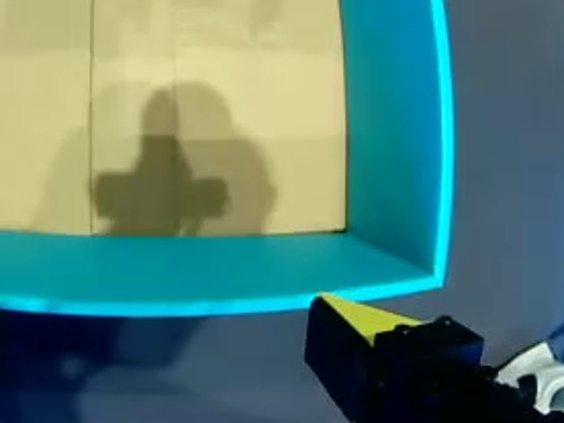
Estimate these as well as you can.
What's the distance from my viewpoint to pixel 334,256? 30.3 centimeters.
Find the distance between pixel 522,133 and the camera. 43.8 centimeters.
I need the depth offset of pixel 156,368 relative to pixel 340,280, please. 10.7 centimeters.
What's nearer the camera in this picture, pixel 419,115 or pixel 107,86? Pixel 419,115.
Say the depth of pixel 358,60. 33.0 centimeters.
